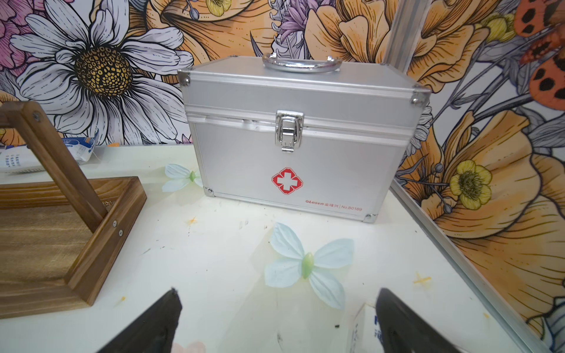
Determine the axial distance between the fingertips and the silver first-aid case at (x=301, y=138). 16.2 cm
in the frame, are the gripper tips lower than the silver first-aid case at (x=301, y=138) yes
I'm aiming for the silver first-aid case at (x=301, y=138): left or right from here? right
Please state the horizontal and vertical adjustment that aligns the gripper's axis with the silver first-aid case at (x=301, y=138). right: 2.5 cm / up: 3.0 cm
